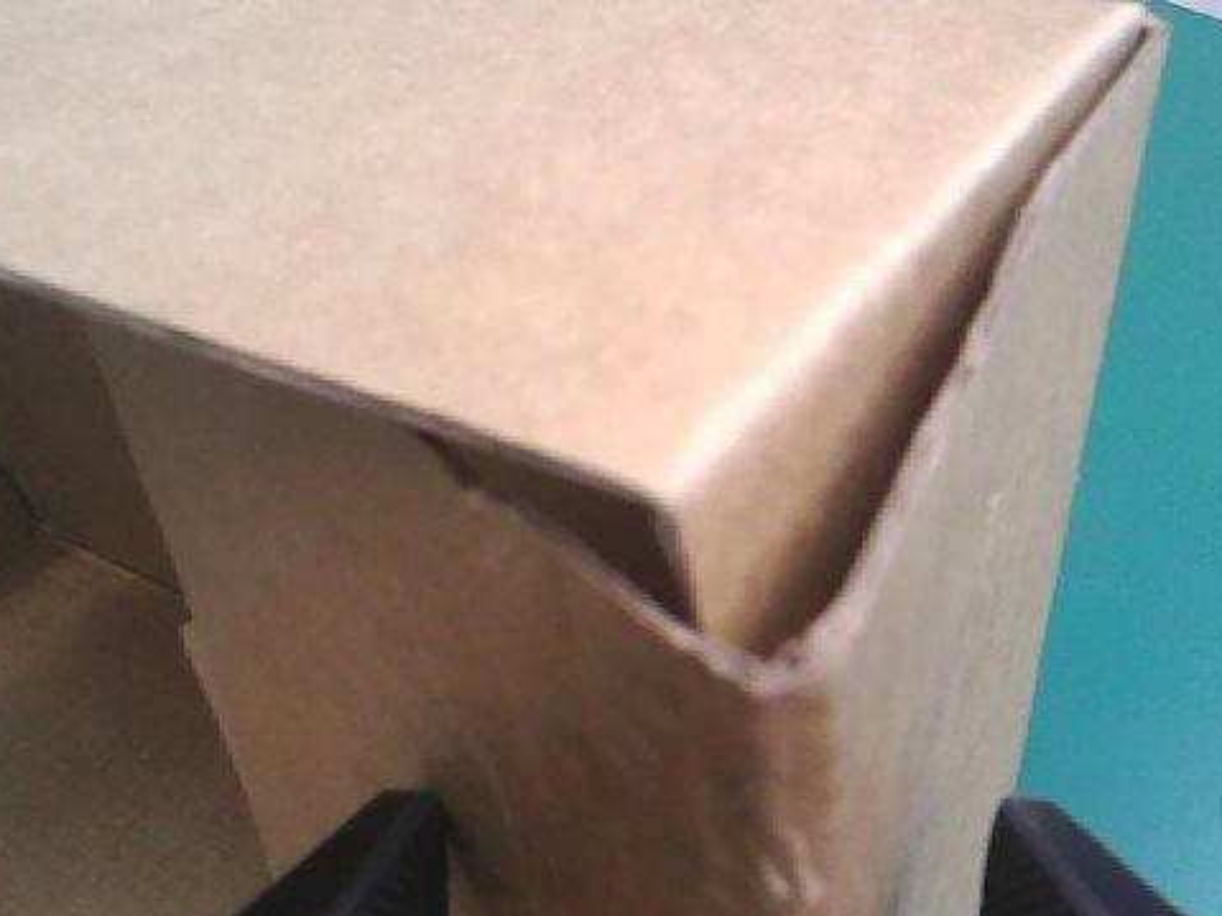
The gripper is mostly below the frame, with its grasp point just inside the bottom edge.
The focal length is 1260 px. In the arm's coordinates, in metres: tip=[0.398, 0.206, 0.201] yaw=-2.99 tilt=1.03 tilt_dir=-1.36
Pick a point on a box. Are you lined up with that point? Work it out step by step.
Box: at (577, 389)
Where the gripper would land, going straight down: (715, 884)
Gap right in the image ~ -0.005 m
Gap up in the image ~ 0.008 m
Image right, in the arm's axes = (cos(yaw), sin(yaw)) = (cos(-2.99), sin(-2.99)) = (-0.989, -0.151)
Image up, in the arm's axes = (-sin(yaw), cos(yaw)) = (0.151, -0.989)
Move = gap right * image right + gap up * image up = -0.005 * (-0.989, -0.151) + 0.008 * (0.151, -0.989) = (0.006, -0.007) m
Target = tip + move = (0.398, 0.206) + (0.006, -0.007) = (0.404, 0.199) m
Distance to move = sqrt(0.006**2 + (-0.007)**2) = 0.009 m
Lined up (within 0.02 m)? 0.009 < 0.02, so yes
